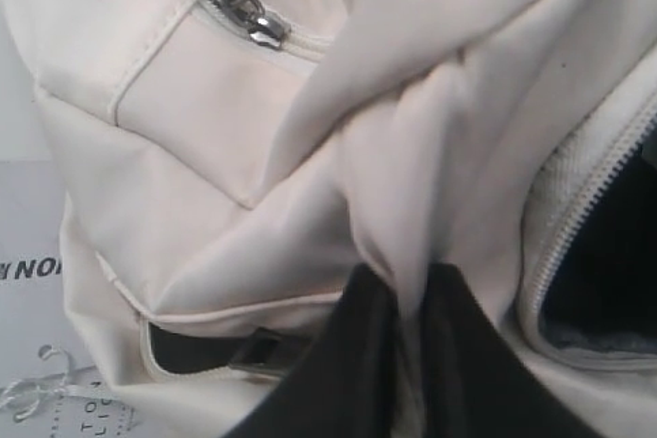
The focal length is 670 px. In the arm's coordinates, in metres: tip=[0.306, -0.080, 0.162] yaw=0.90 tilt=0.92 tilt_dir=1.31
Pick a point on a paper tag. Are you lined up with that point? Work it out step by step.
Paper tag: pixel (18, 290)
Going straight down, the gripper lands at: (181, 258)
Gap right in the image ≈ -0.006 m
Gap up in the image ≈ -0.020 m
Image right, in the arm's axes = (cos(yaw), sin(yaw)) = (cos(0.90), sin(0.90)) = (0.622, 0.783)
Image up, in the arm's axes = (-sin(yaw), cos(yaw)) = (-0.783, 0.622)
Move = gap right * image right + gap up * image up = -0.006 * (0.622, 0.783) + (-0.020) * (-0.783, 0.622) = (0.012, -0.017) m
Goal = tip + move = (0.306, -0.080) + (0.012, -0.017) = (0.318, -0.097) m
Length of the move = sqrt(0.012^2 + (-0.017)^2) = 0.021 m
Lined up (within 0.02 m)? 0.021 >= 0.02, so no
